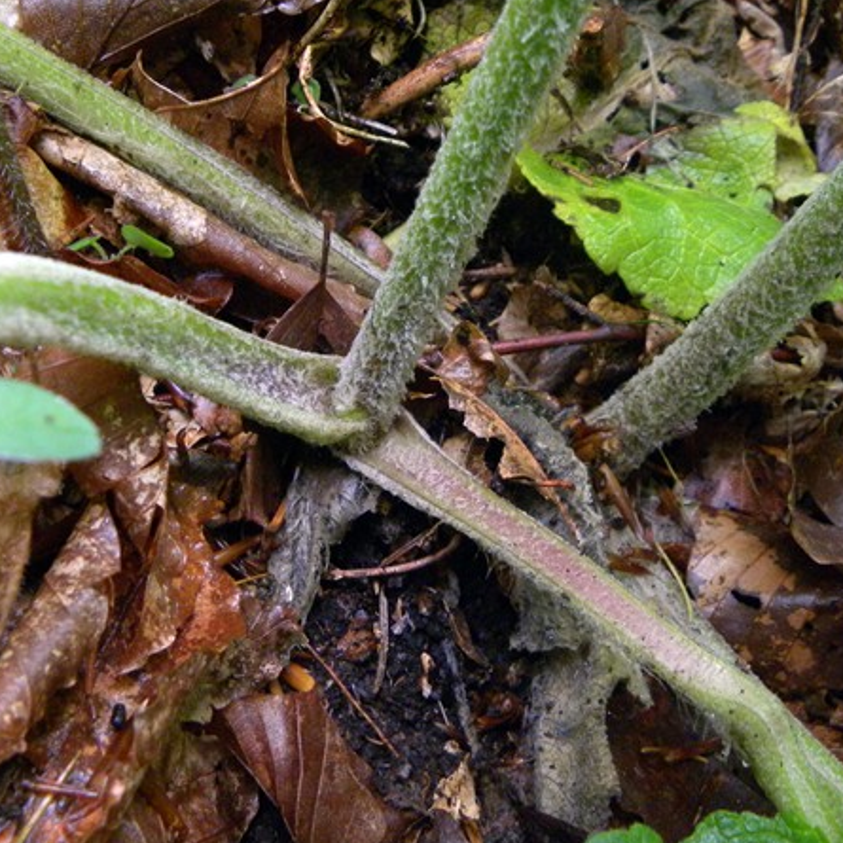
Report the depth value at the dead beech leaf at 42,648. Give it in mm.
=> 151 millimetres
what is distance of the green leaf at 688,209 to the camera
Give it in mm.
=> 230 millimetres
